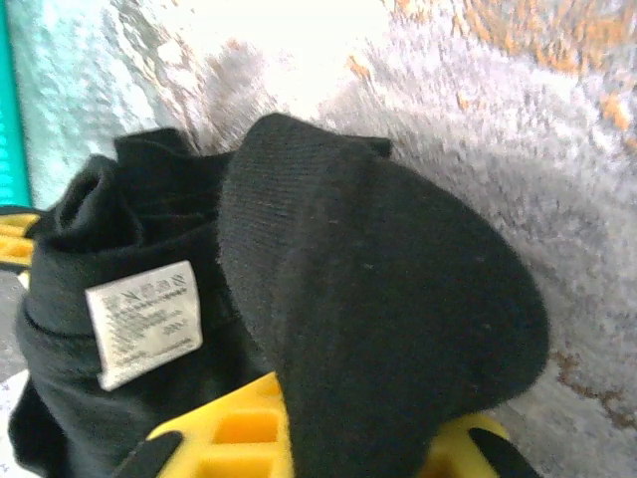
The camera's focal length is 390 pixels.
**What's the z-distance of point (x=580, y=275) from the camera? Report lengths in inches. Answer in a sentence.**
Point (x=580, y=275) sits 2.9 in from the camera.

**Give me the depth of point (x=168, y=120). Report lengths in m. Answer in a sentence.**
From the viewpoint of this photo, point (x=168, y=120) is 0.165 m away.

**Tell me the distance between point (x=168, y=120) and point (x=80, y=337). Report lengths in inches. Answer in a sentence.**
Taking depth into account, point (x=168, y=120) and point (x=80, y=337) are 3.8 in apart.

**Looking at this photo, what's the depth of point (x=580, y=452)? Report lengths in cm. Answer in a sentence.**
The camera sees point (x=580, y=452) at a depth of 7.7 cm.

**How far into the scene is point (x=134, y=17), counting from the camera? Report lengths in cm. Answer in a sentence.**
Point (x=134, y=17) has a depth from the camera of 17.4 cm.

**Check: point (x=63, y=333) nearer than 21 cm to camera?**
yes

